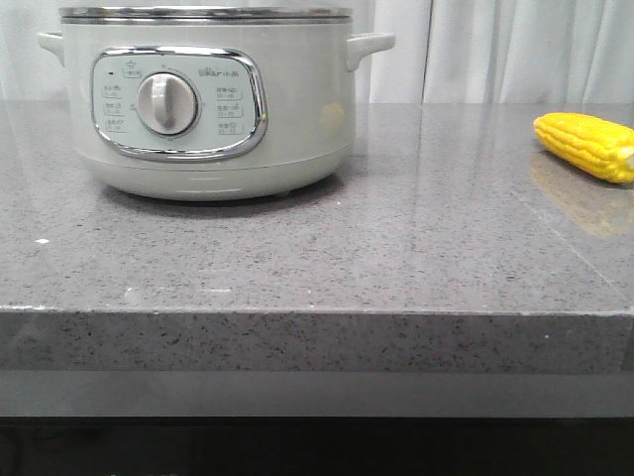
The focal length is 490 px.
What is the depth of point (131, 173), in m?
0.35
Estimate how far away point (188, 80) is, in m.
0.32
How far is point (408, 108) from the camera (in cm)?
83.5
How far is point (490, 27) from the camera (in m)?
0.81
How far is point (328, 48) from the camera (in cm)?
36.0
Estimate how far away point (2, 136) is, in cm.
87.2
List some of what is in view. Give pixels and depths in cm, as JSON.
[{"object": "yellow corn cob", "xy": [597, 147], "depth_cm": 41.8}, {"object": "white curtain", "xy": [442, 52], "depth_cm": 80.1}, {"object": "pale green electric cooking pot", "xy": [172, 103], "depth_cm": 31.6}]
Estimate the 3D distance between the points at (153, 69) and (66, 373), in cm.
19.6
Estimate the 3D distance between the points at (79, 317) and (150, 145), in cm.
12.8
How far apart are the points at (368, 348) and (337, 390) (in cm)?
5.1
